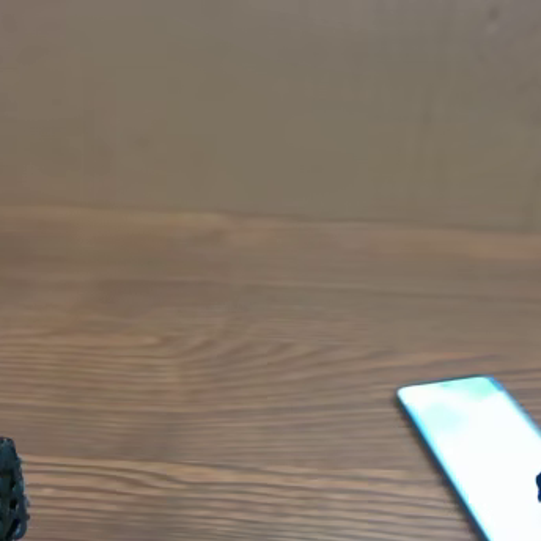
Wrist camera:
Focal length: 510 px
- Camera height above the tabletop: 245 mm.
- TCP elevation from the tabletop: 168 mm.
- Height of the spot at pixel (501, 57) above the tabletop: 189 mm.
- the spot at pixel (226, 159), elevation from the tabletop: 66 mm.
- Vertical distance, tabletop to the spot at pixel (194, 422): 0 mm.
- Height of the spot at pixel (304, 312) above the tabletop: 0 mm.
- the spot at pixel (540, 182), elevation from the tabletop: 56 mm.
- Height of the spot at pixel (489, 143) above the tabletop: 99 mm.
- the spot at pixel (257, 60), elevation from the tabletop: 173 mm.
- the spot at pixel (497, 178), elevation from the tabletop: 59 mm.
